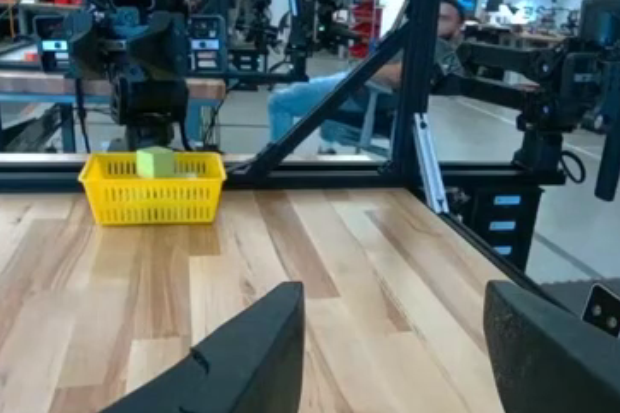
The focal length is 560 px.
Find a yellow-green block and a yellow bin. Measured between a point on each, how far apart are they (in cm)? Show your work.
Yellow-green block: at (152, 157), depth ≈ 62.0 cm
Yellow bin: at (134, 200), depth ≈ 60.3 cm
Difference across the image ≈ 5.0 cm
Depth difference = 62.0 - 60.3 = 1.7 cm
Distance = √(difference across the image² + depth difference²) = √(5.0² + 1.7²) = 5.3 cm
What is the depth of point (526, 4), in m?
4.239
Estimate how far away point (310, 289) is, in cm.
51.5
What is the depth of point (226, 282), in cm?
51.7
